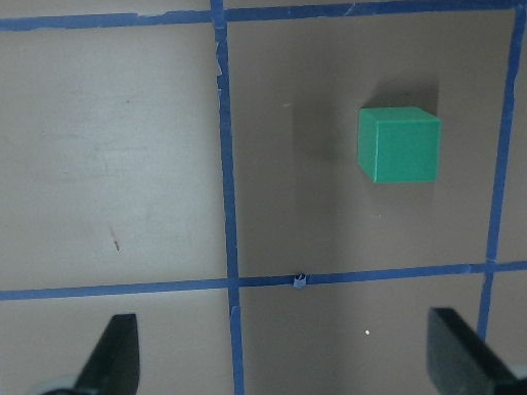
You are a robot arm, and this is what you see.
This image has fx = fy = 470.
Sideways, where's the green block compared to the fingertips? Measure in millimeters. Right 107mm
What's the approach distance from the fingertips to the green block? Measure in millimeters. Approx. 208mm
